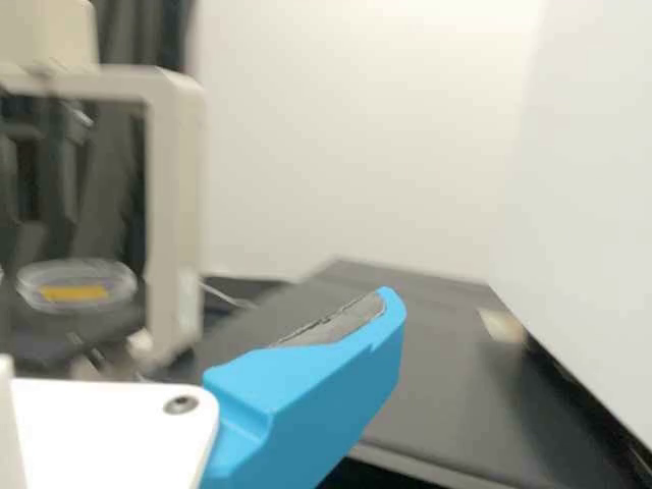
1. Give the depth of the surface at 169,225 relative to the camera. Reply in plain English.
Roughly 14.3 inches.
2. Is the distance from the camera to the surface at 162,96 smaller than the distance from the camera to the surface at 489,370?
yep
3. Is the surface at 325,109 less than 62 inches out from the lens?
yep
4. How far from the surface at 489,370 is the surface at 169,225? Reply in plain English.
Looks like 12.1 inches.
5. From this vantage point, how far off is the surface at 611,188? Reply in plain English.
11.9 inches.
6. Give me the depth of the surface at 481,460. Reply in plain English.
It's about 11.4 inches away.
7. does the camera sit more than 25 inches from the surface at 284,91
yep
